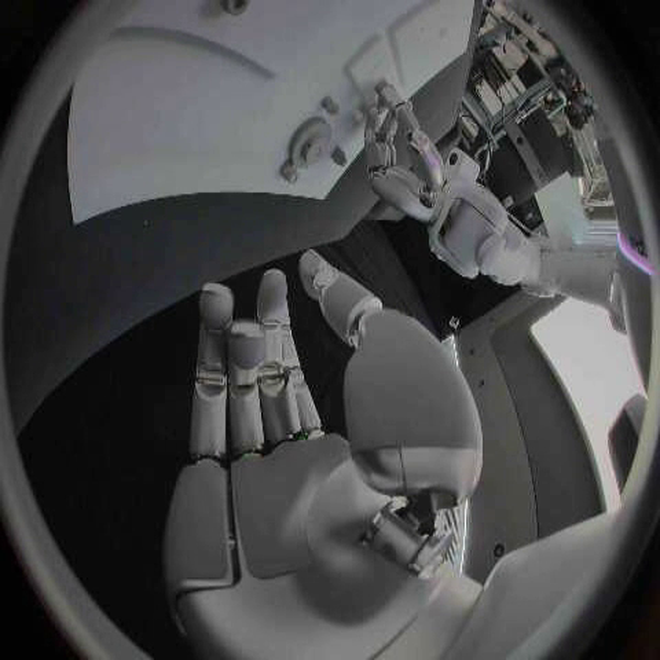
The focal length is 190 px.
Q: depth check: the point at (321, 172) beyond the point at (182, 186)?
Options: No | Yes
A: Yes
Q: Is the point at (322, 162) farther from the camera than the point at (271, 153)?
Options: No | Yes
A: Yes
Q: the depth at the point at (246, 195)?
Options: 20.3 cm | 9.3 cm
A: 20.3 cm
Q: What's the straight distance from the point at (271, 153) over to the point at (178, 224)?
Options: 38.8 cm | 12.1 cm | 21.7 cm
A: 12.1 cm
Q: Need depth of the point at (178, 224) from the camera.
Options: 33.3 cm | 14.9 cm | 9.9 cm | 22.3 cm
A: 14.9 cm
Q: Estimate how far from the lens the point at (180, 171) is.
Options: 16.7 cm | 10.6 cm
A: 10.6 cm
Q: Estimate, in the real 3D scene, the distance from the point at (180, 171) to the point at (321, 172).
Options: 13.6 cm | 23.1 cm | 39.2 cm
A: 23.1 cm
